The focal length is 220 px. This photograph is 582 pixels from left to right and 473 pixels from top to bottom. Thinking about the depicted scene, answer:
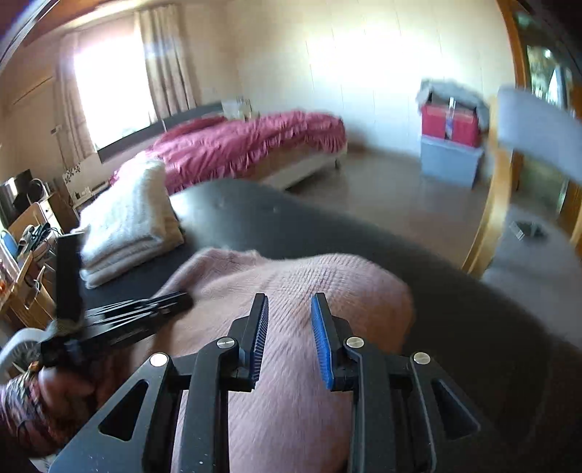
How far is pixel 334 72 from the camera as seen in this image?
1.935 meters

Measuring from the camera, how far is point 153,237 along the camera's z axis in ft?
1.171

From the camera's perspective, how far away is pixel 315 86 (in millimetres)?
2181

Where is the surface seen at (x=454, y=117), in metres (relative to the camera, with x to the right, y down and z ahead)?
(1.236, -0.932, 1.126)

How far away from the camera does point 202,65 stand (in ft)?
7.281

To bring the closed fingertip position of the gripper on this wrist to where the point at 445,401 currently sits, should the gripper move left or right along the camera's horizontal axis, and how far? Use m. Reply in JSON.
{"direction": "right", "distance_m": 0.048}

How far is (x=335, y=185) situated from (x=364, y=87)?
127.8 cm

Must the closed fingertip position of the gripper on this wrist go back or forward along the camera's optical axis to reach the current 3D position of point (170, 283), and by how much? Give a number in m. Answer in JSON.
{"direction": "forward", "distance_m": 0.102}

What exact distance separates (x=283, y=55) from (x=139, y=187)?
2876 millimetres

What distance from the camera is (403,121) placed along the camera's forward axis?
1800 mm

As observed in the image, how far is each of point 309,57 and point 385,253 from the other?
2.764 metres

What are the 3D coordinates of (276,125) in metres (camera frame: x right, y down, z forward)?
(-0.070, -0.770, 1.329)

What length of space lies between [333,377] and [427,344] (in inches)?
6.86

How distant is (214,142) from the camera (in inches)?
45.42

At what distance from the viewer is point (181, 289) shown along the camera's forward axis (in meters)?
0.228

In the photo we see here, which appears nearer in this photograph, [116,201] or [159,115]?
[116,201]

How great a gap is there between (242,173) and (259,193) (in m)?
0.716

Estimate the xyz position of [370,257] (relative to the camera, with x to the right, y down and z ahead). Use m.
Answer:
(0.110, 0.019, 0.283)

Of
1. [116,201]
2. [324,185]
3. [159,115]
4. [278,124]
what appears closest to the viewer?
[116,201]

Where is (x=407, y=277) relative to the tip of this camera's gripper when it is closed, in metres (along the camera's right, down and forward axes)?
(0.145, 0.005, 0.116)

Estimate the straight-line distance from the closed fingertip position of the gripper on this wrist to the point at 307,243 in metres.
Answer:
0.200

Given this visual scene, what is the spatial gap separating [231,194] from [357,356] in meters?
0.511

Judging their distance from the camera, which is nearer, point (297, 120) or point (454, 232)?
point (454, 232)

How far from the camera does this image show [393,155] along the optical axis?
205.2cm

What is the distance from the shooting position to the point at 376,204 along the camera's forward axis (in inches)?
54.71

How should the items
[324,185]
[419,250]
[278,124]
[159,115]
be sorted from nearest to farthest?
1. [419,250]
2. [278,124]
3. [324,185]
4. [159,115]

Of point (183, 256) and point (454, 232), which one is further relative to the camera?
point (454, 232)
